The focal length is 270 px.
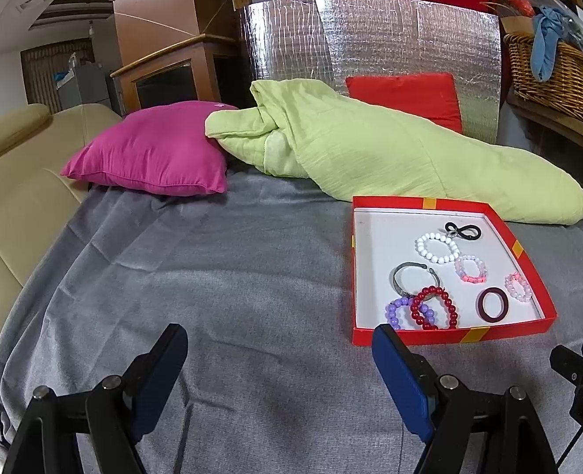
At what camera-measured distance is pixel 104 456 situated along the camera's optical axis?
3.4cm

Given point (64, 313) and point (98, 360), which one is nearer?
point (98, 360)

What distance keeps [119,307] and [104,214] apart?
283 millimetres

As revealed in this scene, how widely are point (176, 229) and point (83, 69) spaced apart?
4.148 meters

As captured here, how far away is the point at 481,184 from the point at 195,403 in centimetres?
55.3

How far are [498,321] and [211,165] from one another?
1.784 ft

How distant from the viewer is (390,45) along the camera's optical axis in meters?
0.756

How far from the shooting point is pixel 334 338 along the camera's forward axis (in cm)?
26.7

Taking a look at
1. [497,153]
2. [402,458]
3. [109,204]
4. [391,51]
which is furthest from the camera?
[391,51]

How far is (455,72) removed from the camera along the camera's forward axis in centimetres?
73.1

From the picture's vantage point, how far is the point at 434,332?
8.93 inches

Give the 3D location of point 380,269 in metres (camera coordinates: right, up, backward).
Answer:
(0.118, -0.041, -0.339)

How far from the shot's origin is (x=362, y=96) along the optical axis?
86.3 cm

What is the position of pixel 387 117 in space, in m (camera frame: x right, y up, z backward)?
(0.182, 0.225, -0.450)

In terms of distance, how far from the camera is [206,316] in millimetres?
306

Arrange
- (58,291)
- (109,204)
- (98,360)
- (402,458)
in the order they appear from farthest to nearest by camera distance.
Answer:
1. (109,204)
2. (58,291)
3. (98,360)
4. (402,458)

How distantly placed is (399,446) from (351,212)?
0.373 metres

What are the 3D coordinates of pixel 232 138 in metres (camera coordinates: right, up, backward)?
(-0.116, 0.199, -0.506)

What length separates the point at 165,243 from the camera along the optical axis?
0.457 metres

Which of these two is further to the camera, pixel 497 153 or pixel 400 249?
pixel 497 153

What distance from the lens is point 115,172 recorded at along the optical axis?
0.480 meters

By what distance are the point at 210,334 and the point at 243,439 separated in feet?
0.423

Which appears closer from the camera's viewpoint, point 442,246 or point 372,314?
point 372,314
